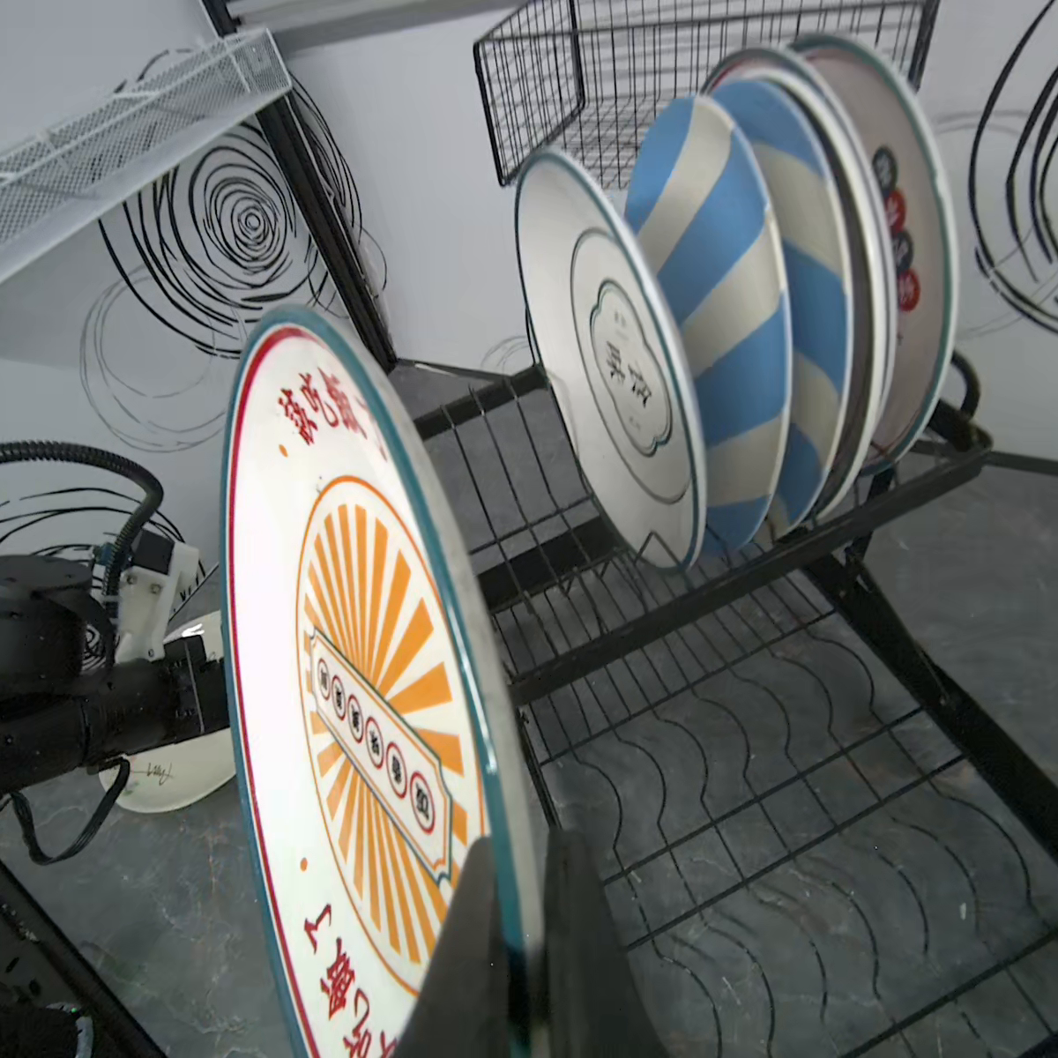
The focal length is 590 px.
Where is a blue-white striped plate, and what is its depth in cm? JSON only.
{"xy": [698, 207], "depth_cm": 25.1}
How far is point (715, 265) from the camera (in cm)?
24.2
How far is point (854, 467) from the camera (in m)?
0.238
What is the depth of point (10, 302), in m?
0.553
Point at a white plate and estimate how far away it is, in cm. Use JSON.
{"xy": [605, 332], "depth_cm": 30.6}
